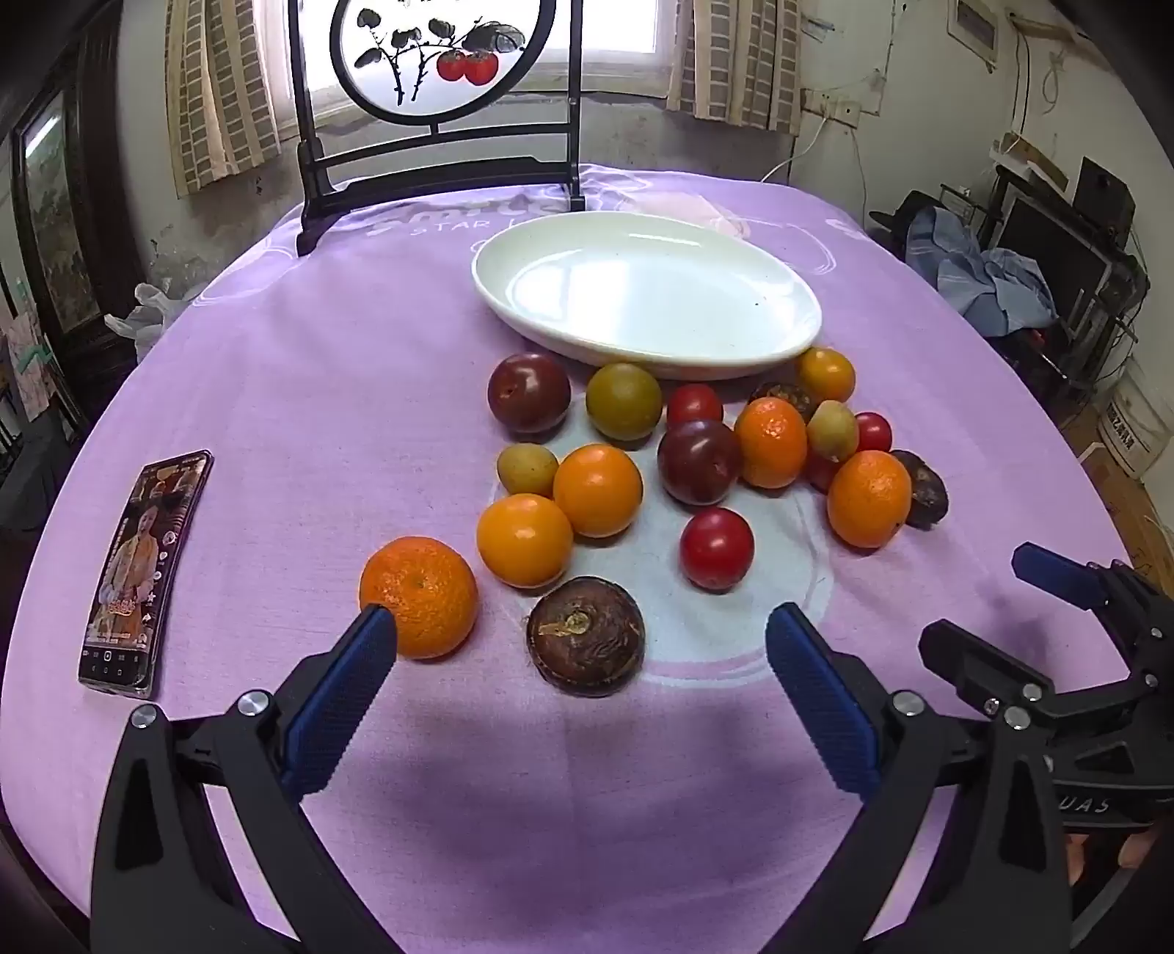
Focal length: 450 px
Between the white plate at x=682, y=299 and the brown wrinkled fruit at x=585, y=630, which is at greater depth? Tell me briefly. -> the white plate
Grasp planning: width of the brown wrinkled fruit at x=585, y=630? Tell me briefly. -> Best guess: 4.0 cm.
